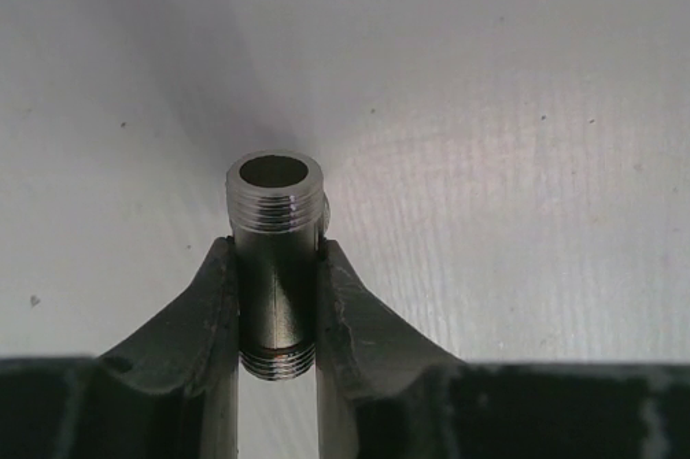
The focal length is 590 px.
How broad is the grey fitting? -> Approximately 1.7 cm.
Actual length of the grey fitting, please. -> It's 5.2 cm long.
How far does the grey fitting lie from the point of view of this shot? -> 11.2 cm.
